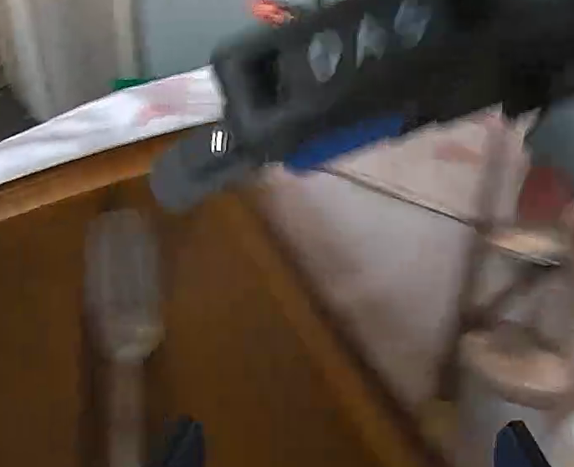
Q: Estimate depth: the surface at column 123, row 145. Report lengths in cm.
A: approximately 27.5 cm
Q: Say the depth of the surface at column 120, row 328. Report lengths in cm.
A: approximately 19.6 cm
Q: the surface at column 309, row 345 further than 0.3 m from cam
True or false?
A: false
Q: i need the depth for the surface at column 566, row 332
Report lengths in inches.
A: approximately 8.2 in
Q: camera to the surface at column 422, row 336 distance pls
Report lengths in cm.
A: approximately 20.9 cm
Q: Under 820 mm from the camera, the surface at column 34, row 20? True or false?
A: false
